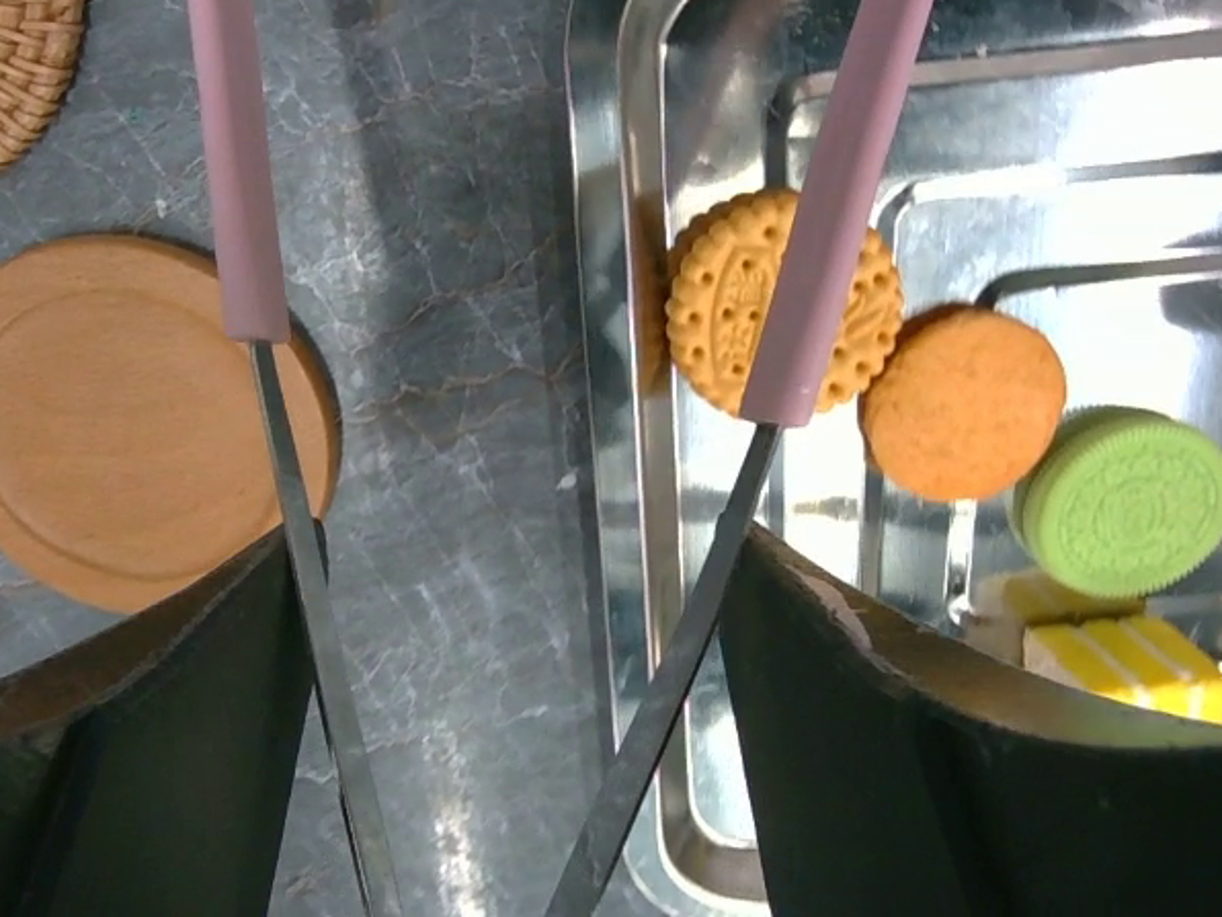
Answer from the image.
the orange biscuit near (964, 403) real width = 4.0 cm
